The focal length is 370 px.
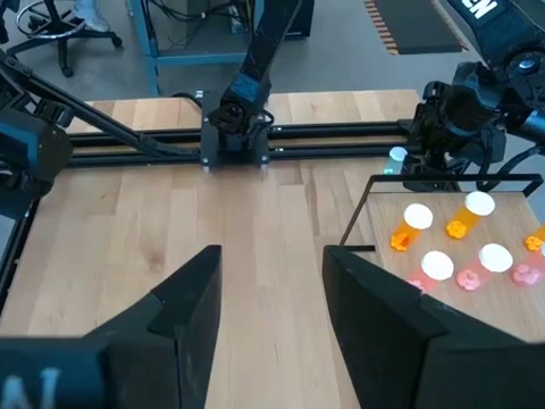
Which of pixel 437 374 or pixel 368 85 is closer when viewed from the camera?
pixel 437 374

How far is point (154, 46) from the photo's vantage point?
1762 mm

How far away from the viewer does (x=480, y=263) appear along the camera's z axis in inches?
14.84

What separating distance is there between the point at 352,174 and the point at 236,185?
214mm

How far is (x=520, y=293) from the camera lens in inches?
16.20

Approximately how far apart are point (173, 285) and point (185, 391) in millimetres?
21

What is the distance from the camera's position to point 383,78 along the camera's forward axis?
2.26 meters

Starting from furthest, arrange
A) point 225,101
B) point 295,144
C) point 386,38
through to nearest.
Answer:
1. point 386,38
2. point 295,144
3. point 225,101

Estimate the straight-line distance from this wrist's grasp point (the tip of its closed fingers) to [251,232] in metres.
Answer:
0.50

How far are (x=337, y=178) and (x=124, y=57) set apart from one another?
81.67 inches

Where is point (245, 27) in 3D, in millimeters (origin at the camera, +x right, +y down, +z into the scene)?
(-146, -945, 1938)

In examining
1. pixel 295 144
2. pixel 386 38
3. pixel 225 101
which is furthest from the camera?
pixel 386 38

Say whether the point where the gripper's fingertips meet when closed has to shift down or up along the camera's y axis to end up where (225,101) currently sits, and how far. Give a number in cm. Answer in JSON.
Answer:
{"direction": "up", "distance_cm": 18.1}

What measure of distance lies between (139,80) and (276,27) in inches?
74.35

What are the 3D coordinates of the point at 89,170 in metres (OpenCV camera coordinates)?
(-0.351, -0.064, 0.666)

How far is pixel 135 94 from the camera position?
2011mm

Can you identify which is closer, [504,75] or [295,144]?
[504,75]

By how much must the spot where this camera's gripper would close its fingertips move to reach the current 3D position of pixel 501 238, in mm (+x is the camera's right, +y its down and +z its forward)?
(264, 21, 340)

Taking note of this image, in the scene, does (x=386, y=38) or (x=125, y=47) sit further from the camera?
(x=386, y=38)

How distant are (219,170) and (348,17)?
246.0 cm

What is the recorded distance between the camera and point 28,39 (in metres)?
2.14

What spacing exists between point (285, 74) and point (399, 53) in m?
0.78

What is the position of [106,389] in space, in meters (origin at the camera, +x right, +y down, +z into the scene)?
(-0.018, 0.020, 0.038)

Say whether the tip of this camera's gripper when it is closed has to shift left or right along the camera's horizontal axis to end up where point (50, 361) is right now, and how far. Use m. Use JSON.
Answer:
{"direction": "left", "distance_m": 0.020}

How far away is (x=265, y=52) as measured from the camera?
0.50 meters

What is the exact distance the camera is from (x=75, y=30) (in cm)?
213.8

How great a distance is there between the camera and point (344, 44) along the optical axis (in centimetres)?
245.9
